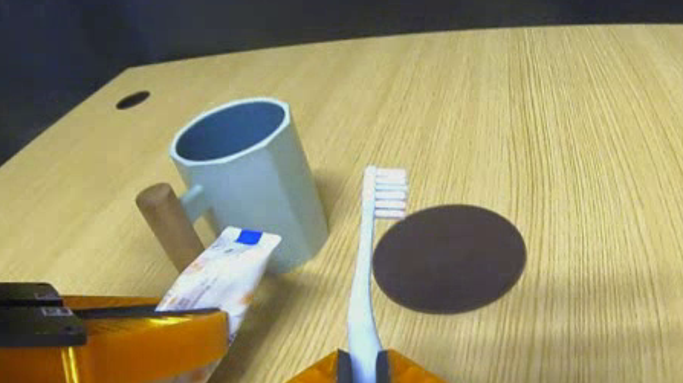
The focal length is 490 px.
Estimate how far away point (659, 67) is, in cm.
42.4
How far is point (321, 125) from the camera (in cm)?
46.7
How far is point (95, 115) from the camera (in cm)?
64.4
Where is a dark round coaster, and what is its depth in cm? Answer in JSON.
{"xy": [449, 258], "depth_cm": 28.3}
